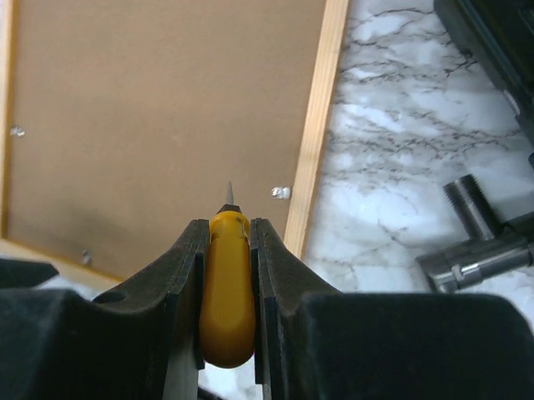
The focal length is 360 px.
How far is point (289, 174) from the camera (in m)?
0.282
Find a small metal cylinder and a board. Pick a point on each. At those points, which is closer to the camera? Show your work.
Small metal cylinder: pixel (482, 225), depth: about 21.9 cm
Board: pixel (162, 82), depth: about 31.6 cm
Comparison: 21.9 < 31.6
Closer: small metal cylinder
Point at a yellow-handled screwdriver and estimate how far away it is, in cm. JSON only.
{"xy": [227, 314], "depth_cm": 9.3}
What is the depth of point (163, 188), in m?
0.325
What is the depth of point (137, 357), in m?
0.054
